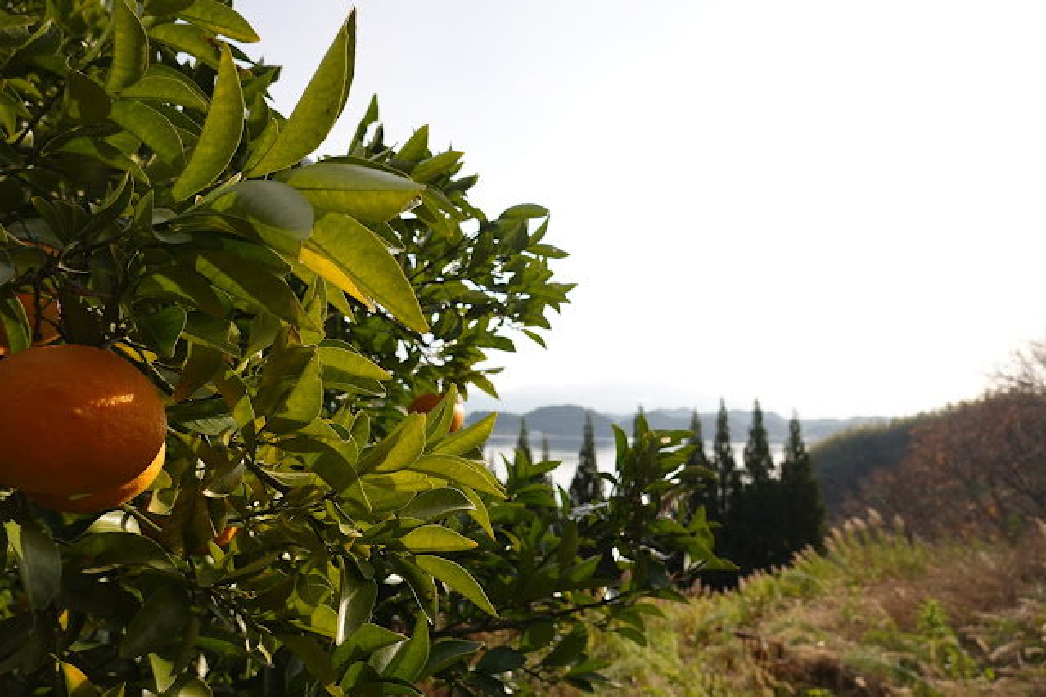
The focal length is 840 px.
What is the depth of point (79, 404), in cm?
36.6
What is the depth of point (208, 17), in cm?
38.8
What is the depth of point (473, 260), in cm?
44.2
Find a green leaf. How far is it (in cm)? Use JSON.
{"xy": [315, 107], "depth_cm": 36.4}
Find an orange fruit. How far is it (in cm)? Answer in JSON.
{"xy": [103, 494], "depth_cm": 37.3}
